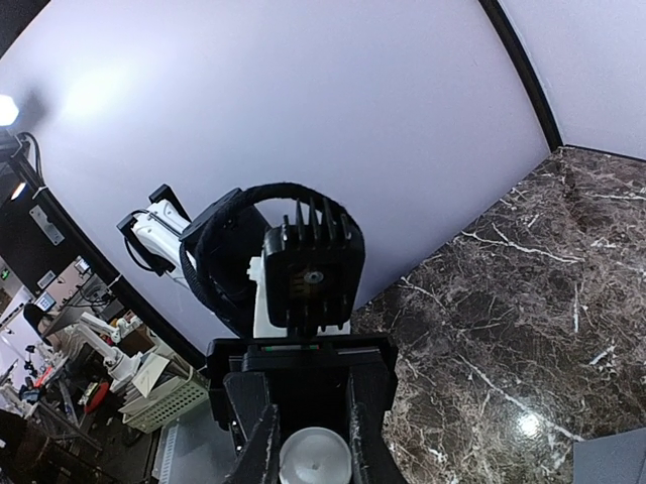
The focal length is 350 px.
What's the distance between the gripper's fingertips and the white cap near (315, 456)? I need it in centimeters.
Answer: 1.6
